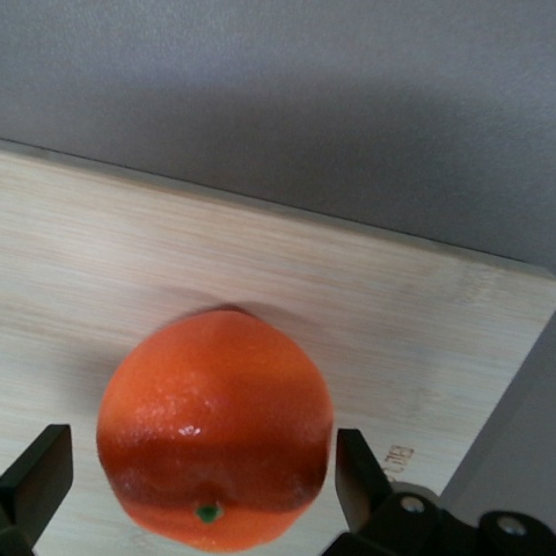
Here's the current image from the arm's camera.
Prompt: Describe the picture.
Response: A shiny orange fruit with a small green stem spot sits on a pale wooden board between two black gripper fingers, with a grey surface around the board.

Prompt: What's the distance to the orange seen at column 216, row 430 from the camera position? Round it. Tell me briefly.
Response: It's about 0.12 metres away.

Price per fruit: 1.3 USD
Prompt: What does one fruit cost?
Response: One fruit costs 1.3 USD.

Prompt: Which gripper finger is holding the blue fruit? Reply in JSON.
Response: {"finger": null, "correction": "The fruit is orange, not blue, and it sits between the two gripper fingers."}

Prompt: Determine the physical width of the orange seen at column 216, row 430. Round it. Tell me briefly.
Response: 0.07 metres, roughly.

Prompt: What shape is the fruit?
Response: Round, slightly flattened

